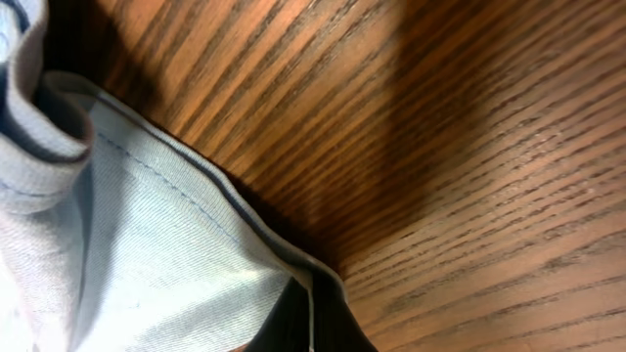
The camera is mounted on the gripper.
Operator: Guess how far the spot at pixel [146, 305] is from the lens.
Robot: It's 12.0 cm away.
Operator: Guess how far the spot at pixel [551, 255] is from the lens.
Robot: It's 7.6 cm away.
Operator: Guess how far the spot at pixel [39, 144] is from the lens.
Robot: It's 7.0 cm away.
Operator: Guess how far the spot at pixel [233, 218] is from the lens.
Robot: It's 8.8 cm away.
